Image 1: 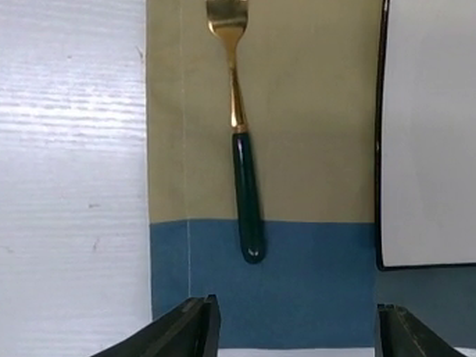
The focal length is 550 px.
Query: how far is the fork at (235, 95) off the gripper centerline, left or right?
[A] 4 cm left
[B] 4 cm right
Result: [A] 4 cm left
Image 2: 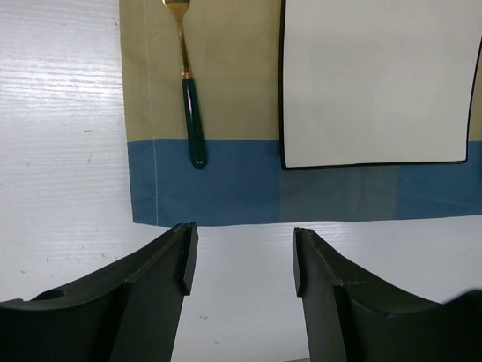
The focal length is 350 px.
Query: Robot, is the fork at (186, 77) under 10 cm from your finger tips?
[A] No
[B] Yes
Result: [A] No
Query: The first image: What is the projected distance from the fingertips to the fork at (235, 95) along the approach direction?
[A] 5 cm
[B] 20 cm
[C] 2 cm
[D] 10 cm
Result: [B] 20 cm
